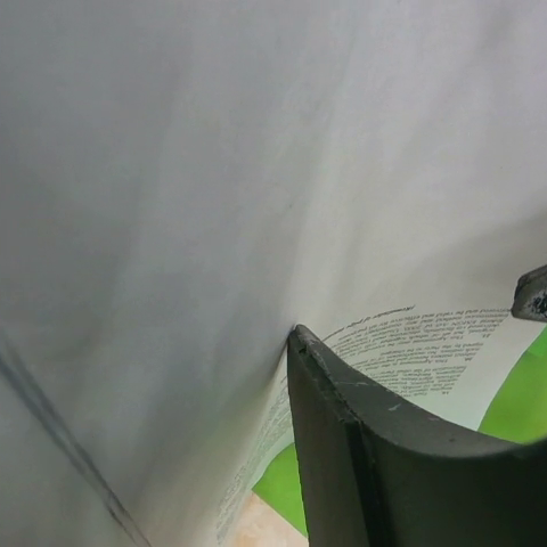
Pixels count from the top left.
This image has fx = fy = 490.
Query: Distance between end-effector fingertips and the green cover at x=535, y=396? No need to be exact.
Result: 0.27 meters.
